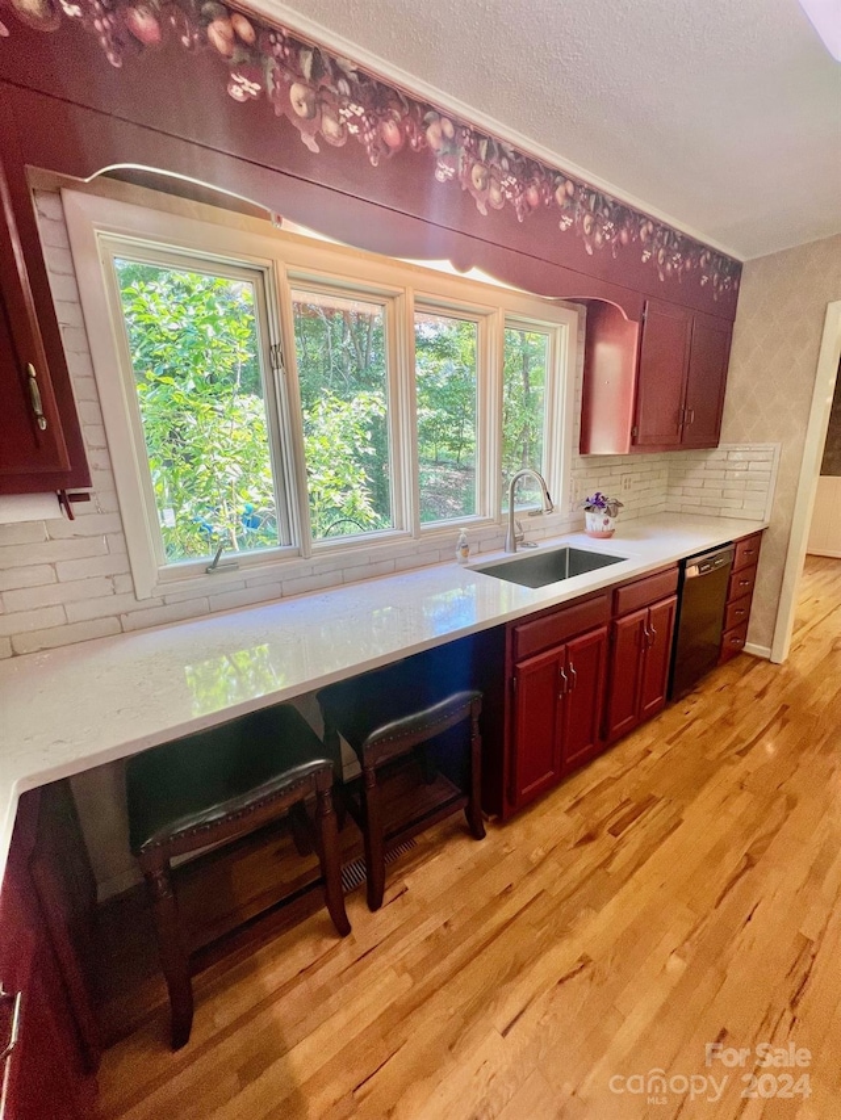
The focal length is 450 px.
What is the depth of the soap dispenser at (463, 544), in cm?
210.9
